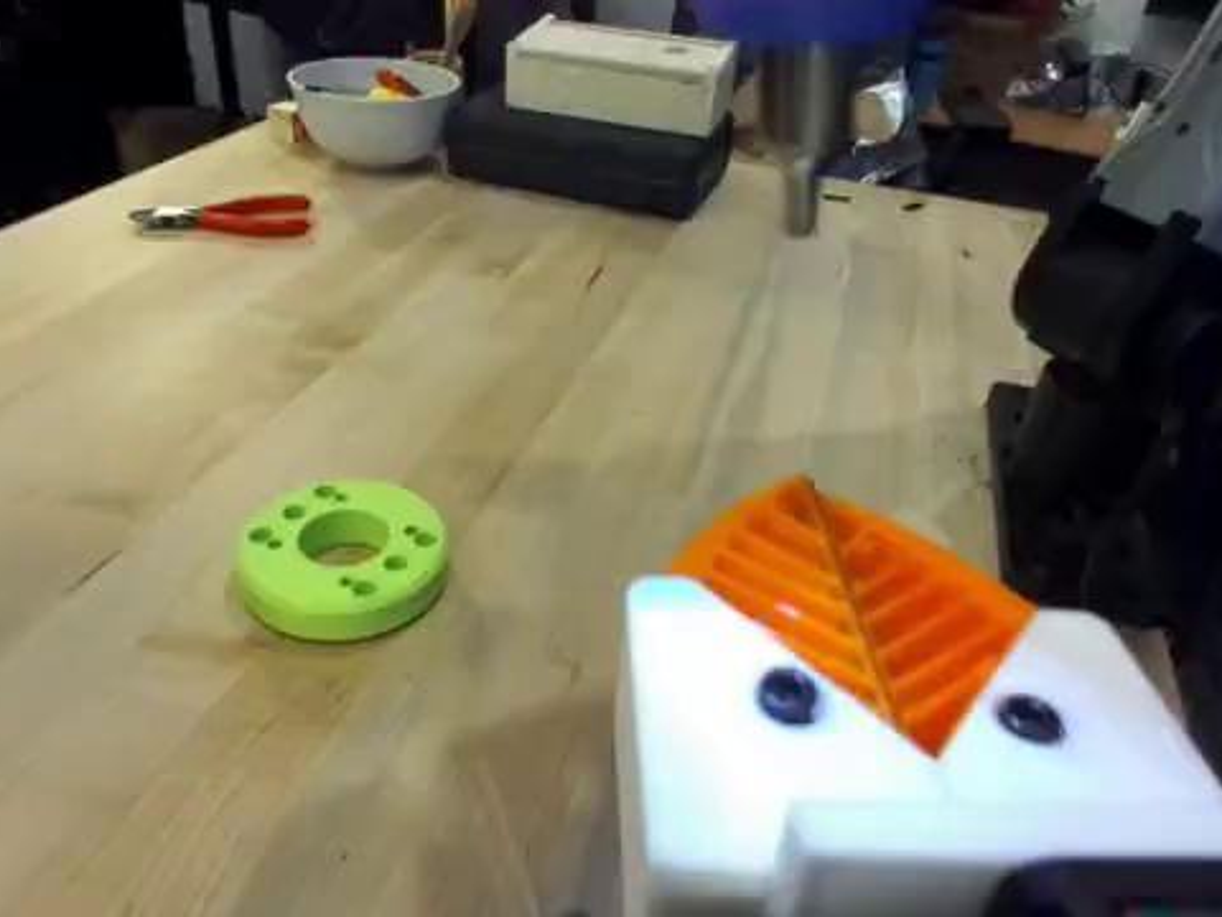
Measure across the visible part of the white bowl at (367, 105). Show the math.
Actual size ≈ 12.7 cm
Edge pixels: (299, 112), (446, 112)
Size in pixels = 446 - 299 = 147 px
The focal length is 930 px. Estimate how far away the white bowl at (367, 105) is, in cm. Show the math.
Distance = focal length · actual size / size in pixels = 930 · 12.7 / 147 = 80.3 cm
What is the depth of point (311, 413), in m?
0.511
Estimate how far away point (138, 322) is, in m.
0.582
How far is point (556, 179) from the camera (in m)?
0.808
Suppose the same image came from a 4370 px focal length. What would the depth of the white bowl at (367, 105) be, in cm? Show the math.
Distance = focal length · actual size / size in pixels = 4370 · 12.7 / 147 = 377.5 cm
